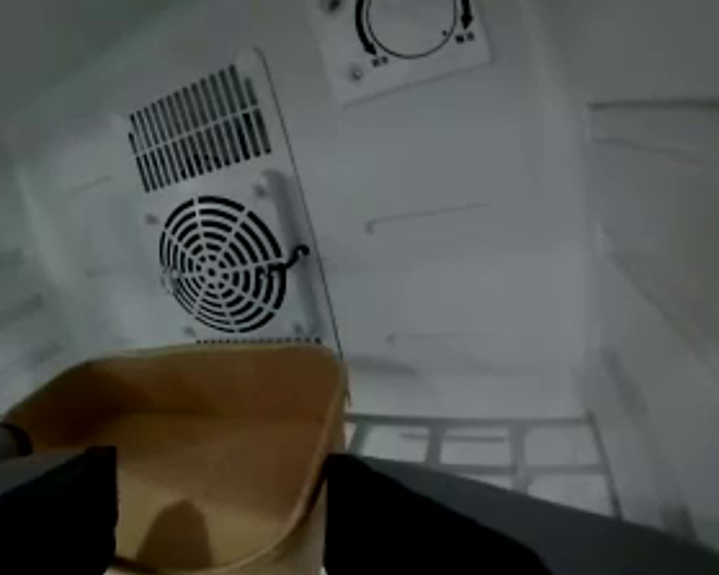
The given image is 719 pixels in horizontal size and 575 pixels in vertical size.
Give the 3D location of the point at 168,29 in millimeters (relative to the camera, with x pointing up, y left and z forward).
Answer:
(135, 88, 159)

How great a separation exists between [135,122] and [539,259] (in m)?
0.22

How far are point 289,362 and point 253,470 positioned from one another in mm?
42

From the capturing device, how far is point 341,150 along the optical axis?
17.2cm

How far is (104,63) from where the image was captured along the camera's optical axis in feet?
0.56

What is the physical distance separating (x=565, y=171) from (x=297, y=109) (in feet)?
0.37

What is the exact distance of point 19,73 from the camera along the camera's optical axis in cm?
13.9

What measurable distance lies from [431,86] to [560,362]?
13.0cm

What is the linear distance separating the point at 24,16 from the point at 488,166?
206 millimetres

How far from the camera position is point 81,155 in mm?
200

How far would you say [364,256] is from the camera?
0.618 feet

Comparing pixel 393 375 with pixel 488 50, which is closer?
pixel 488 50

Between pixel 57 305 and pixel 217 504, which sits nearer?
pixel 217 504

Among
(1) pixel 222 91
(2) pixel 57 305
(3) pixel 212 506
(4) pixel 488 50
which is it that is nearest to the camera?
(3) pixel 212 506

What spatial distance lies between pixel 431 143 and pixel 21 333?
0.30 meters

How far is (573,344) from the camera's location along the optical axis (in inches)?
6.99

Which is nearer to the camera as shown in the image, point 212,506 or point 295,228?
point 212,506

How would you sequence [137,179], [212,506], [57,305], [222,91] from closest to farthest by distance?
[212,506] → [222,91] → [137,179] → [57,305]

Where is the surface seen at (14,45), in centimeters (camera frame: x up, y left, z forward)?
(11.8, 15.2, 11.4)

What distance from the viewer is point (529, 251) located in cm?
17.0

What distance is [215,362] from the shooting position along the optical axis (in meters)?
0.14

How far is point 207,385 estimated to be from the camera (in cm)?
14.5

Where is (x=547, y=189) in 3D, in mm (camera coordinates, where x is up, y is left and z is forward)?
(37, -76, 159)
